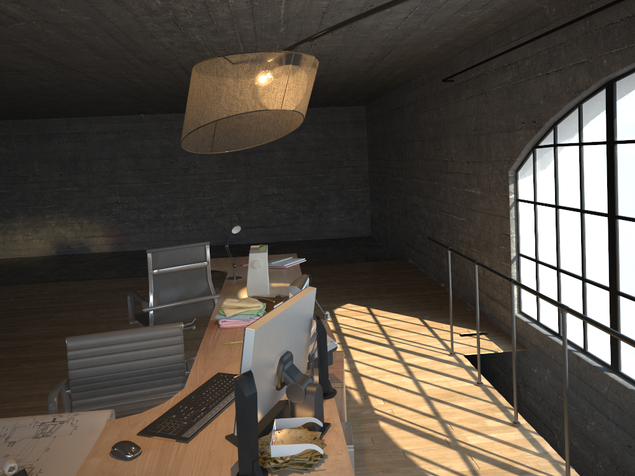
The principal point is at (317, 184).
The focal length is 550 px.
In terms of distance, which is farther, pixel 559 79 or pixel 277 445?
pixel 559 79

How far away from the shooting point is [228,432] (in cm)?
170

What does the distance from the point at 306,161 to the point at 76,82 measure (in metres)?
5.36

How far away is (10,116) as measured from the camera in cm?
949

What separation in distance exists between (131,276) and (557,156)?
11.2 meters

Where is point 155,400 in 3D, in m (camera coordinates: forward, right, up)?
(2.45, -0.72, -0.96)

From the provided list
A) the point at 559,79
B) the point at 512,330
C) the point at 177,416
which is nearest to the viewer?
the point at 177,416

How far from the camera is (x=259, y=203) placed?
10.7m

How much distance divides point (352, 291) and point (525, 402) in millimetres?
2370

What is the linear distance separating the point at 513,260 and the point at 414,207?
3003mm

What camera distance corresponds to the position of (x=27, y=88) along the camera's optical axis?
6323 mm

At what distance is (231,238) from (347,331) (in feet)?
20.2

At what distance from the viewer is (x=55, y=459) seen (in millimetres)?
1585

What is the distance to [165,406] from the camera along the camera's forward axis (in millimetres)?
1894

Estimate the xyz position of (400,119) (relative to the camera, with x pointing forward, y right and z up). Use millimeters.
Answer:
(7987, 1208, 948)

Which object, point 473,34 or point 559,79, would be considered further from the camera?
point 473,34

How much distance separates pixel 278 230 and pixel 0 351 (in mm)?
6351

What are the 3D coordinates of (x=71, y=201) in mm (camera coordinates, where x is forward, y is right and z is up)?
(10431, -4698, -322)

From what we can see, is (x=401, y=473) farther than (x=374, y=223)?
No

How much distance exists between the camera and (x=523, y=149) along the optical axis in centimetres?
415

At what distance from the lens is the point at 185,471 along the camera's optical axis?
1.49 metres

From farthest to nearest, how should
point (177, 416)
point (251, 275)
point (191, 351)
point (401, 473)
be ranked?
1. point (191, 351)
2. point (251, 275)
3. point (401, 473)
4. point (177, 416)

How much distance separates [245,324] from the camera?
2.74m
